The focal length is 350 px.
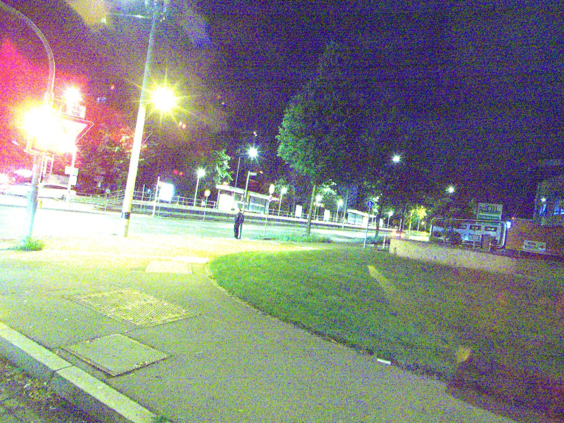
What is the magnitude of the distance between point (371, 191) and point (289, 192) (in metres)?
39.5

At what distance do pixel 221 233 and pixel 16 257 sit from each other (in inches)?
617

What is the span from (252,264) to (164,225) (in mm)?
16397

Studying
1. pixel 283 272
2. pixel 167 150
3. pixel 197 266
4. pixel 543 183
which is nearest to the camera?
pixel 283 272

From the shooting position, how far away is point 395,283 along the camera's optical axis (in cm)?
603

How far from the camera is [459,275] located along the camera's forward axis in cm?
635

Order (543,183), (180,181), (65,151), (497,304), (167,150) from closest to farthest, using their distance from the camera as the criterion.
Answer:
(497,304), (65,151), (543,183), (180,181), (167,150)

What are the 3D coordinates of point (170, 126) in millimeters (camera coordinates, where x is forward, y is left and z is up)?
(72360, 22478, 16621)

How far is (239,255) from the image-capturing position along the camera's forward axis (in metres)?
10.8

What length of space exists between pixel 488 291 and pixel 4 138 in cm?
5404

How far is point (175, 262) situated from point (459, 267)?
6664mm

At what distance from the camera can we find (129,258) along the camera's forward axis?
28.6 feet

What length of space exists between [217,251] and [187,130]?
70.7 metres

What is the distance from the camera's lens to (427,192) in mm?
41879

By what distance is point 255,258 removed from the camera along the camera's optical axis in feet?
31.0

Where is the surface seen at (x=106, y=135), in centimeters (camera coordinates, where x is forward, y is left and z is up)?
(4512, 2181, 909)

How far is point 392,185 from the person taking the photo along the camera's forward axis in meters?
37.6

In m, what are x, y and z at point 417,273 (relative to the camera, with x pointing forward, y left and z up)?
(6.46, -2.58, -1.14)

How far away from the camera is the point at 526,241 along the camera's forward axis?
5366cm

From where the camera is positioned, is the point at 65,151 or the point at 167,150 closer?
the point at 65,151

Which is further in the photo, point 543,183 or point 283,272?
point 543,183

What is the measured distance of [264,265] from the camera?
8.12 meters

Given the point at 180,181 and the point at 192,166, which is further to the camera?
the point at 180,181
